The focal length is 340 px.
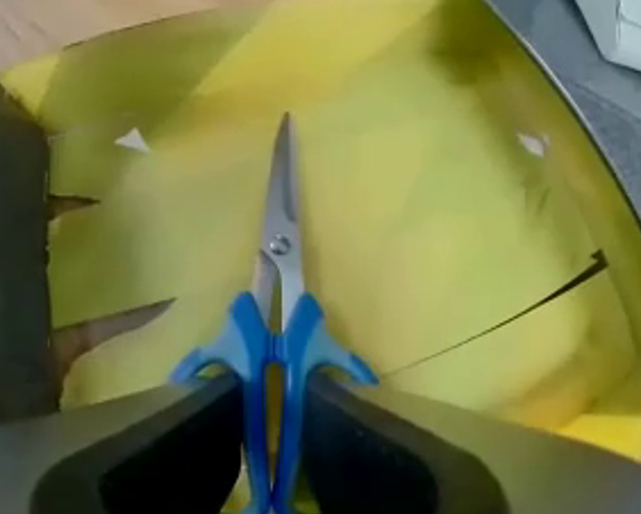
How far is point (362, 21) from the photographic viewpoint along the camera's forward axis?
0.425 feet

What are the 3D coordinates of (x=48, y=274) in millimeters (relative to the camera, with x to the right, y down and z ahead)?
(-106, 10, 112)

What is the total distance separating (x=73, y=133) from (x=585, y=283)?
241 millimetres

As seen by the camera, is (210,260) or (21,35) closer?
(210,260)

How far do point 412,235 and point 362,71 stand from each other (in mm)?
84

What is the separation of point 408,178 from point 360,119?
0.113 ft

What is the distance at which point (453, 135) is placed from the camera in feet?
0.497

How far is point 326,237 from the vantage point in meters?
0.130

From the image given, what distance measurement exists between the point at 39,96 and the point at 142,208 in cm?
6.8

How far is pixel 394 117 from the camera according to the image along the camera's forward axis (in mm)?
149

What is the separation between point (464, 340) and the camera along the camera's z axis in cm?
12.7

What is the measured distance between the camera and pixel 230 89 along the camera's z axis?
137mm

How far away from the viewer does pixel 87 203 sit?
12.1 centimetres

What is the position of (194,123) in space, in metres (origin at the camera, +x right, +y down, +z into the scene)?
(-0.054, -0.057, 0.135)

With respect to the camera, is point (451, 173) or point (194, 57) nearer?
point (194, 57)

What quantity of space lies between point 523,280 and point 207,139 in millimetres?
144

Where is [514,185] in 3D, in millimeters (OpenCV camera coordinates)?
(90, -30, 147)

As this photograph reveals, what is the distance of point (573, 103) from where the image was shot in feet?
0.306

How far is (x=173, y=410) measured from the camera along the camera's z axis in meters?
0.079

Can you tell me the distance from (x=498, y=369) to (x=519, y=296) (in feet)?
0.098

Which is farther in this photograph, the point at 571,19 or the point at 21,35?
the point at 21,35
